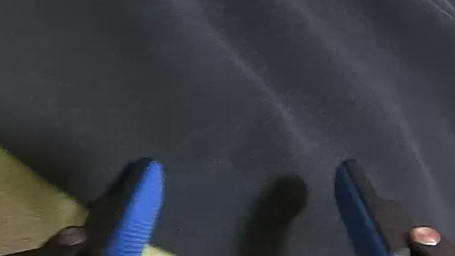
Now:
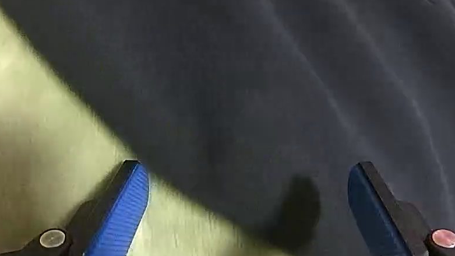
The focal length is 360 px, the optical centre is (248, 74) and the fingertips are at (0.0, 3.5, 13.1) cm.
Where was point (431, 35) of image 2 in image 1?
[395, 13]
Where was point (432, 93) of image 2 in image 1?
[407, 75]
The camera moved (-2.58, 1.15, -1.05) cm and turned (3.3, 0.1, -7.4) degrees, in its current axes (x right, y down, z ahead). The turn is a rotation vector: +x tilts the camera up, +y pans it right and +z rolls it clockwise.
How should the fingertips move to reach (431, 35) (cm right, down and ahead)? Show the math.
Same point in image 1: (395, 13)
Lens distortion: too large to triangulate
Depth ≈ 21.1 cm
Right of the camera ≈ 11.8 cm
Down from the camera ≈ -2.5 cm
From the fingertips = (right, down, depth) - fingertips = (11.8, -2.5, 21.1) - (0.0, 3.5, 13.1) = (11.8, -6.0, 8.0) cm
Between the fingers? no
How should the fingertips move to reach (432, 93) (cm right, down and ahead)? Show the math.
Same point in image 1: (407, 75)
Lens distortion: too large to triangulate
Depth ≈ 20.0 cm
Right of the camera ≈ 11.3 cm
Down from the camera ≈ 1.2 cm
From the fingertips = (right, down, depth) - fingertips = (11.3, 1.2, 20.0) - (0.0, 3.5, 13.1) = (11.3, -2.3, 6.9) cm
Between the fingers? no
